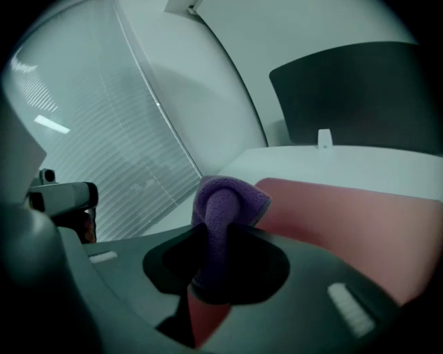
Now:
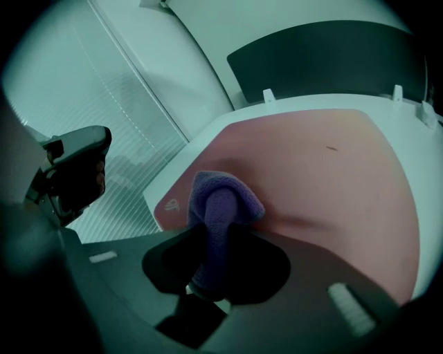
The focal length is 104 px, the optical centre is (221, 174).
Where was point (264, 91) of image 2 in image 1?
[320, 131]
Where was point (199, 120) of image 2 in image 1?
[222, 154]
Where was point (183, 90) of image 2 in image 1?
[204, 113]
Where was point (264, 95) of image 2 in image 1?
[319, 137]
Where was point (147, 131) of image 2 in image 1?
[150, 164]
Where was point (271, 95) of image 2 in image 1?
[329, 139]
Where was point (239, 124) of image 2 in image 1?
[282, 188]
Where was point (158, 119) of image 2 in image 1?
[167, 149]
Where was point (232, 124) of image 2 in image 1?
[269, 183]
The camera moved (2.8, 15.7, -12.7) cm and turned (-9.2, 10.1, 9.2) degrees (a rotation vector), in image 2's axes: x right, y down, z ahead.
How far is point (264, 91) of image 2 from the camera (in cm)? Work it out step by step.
In image 1: (320, 131)
Lens distortion: too large to triangulate
Depth ≈ 35.4 cm
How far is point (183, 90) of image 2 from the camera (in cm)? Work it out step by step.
In image 1: (204, 113)
Lens distortion: too large to triangulate
Depth ≈ 44.9 cm
